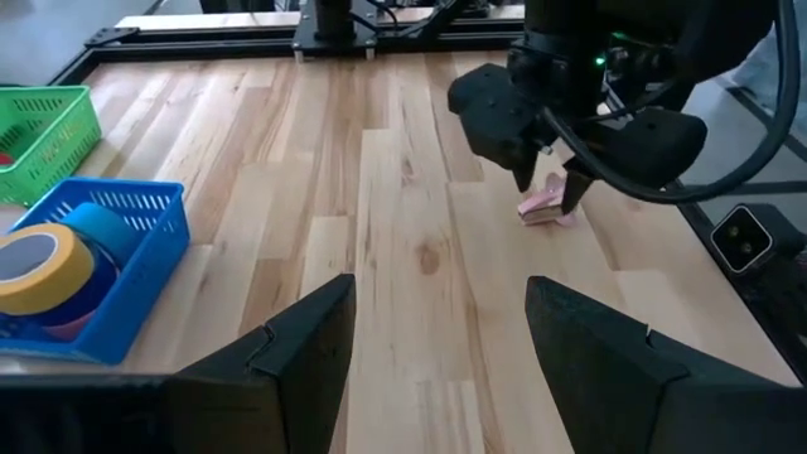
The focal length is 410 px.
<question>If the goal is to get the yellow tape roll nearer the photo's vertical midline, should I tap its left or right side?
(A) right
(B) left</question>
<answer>(B)</answer>
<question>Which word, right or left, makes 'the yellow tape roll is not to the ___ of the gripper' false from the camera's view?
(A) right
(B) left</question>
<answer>(B)</answer>
